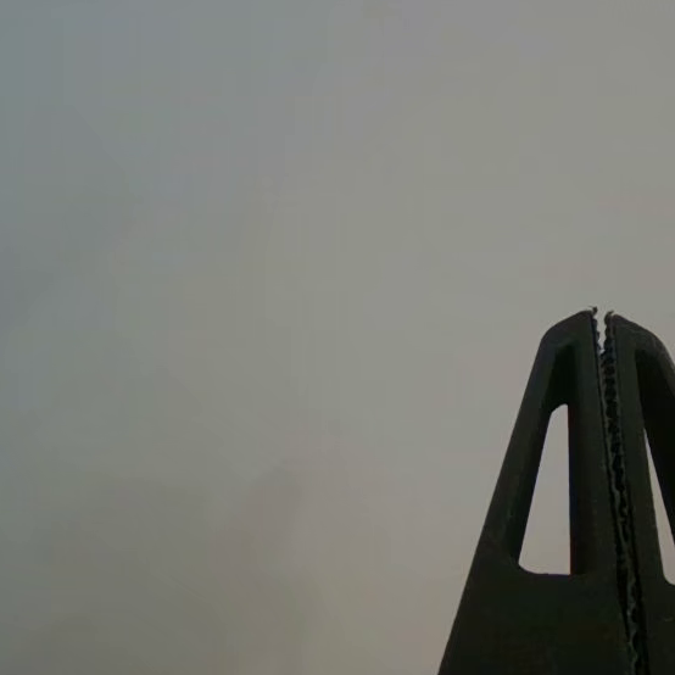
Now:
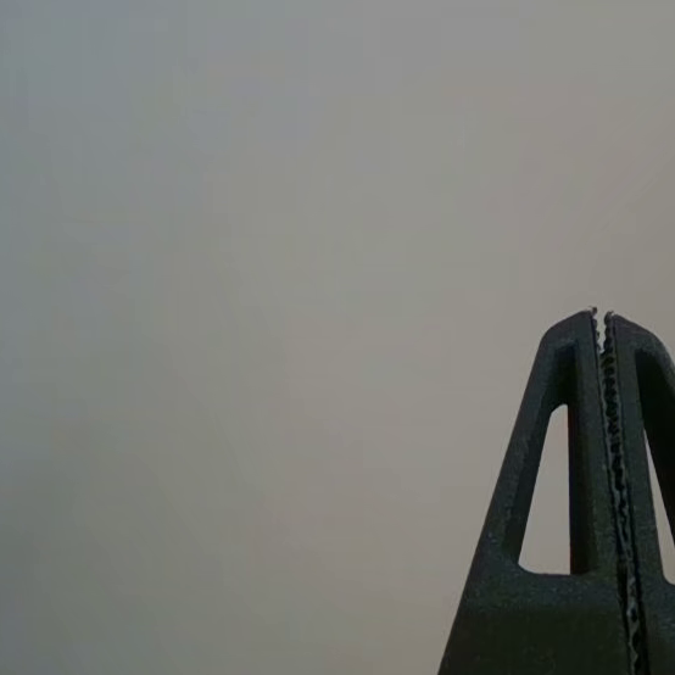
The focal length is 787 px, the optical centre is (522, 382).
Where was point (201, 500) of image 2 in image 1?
[222, 672]
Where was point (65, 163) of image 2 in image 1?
[177, 470]
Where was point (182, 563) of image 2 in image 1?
out of view
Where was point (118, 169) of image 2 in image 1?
[232, 477]
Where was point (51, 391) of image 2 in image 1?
[99, 606]
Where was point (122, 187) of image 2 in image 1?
[231, 488]
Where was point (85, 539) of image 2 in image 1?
out of view
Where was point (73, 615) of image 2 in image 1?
out of view
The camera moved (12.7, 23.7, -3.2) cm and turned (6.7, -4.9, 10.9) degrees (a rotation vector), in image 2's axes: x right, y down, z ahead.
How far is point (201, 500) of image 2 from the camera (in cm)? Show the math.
In image 1: (222, 672)
Lens distortion: small
With the camera's turn undone = (222, 672) rotated by (-6.7, 4.9, -10.9) degrees = (352, 820)
Parallax in y = 820 - 500 = 320 px
Pixels from centre = 820 - 382 = 438 px
Depth = (focal length * move down - pixels from centre * move ahead) / parallax = (787 * 23.7 - 438 * (-3.2)) / 320 = (18651.9 - (-1401.6)) / 320 = 20053.5 / 320 = 62.7 cm
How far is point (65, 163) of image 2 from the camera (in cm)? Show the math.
In image 1: (177, 470)
Lens distortion: small
With the camera's turn undone = (177, 470) rotated by (-6.7, 4.9, -10.9) degrees = (278, 617)
Parallax in y = 617 - 163 = 454 px
Pixels from centre = 617 - 382 = 235 px
Depth = (focal length * move down - pixels from centre * move ahead) / parallax = (787 * 23.7 - 235 * (-3.2)) / 454 = (18651.9 - (-752)) / 454 = 19403.9 / 454 = 42.7 cm
